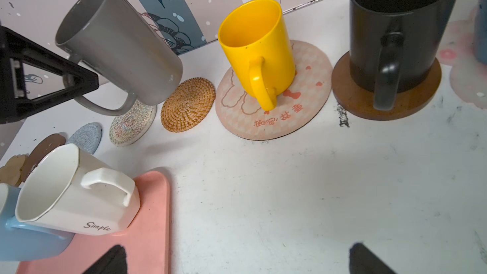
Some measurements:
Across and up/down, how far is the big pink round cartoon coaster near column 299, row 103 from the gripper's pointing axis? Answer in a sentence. The sideways and vertical offset from the gripper's axis to the big pink round cartoon coaster near column 299, row 103 is 3.4 inches right and 0.8 inches down.
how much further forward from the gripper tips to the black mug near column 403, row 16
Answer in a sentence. Along the gripper's pointing direction, the black mug near column 403, row 16 lies ahead of the fingertips by 5.1 inches.
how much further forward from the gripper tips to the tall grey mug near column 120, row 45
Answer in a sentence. Along the gripper's pointing direction, the tall grey mug near column 120, row 45 lies ahead of the fingertips by 6.8 inches.
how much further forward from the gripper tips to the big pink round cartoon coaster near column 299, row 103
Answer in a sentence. Along the gripper's pointing direction, the big pink round cartoon coaster near column 299, row 103 lies ahead of the fingertips by 8.5 inches.
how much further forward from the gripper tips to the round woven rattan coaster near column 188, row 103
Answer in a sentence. Along the gripper's pointing direction, the round woven rattan coaster near column 188, row 103 lies ahead of the fingertips by 11.8 inches.
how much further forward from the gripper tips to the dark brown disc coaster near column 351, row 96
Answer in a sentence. Along the gripper's pointing direction, the dark brown disc coaster near column 351, row 96 lies ahead of the fingertips by 7.4 inches.
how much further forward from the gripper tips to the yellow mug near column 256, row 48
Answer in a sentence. Along the gripper's pointing direction, the yellow mug near column 256, row 48 lies ahead of the fingertips by 7.6 inches.
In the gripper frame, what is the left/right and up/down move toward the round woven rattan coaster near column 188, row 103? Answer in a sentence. To center the round woven rattan coaster near column 188, row 103 on the tool axis, the gripper moves 3.2 inches left and 2.1 inches down.
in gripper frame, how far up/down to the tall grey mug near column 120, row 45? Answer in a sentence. The up/down offset of the tall grey mug near column 120, row 45 from the tool axis, in the gripper frame, is 2.2 inches up.
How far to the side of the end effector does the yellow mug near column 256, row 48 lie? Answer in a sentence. In the left-right direction, the yellow mug near column 256, row 48 is displaced from the claw by 0.9 inches right.
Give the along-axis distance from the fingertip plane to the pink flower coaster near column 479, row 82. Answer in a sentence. The pink flower coaster near column 479, row 82 lies ahead of the gripper tips, along the gripper axis, by 6.2 inches.
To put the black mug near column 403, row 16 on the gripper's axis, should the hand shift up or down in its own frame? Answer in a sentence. In the gripper frame, pointing straight at the black mug near column 403, row 16 requires the gripper to move up.
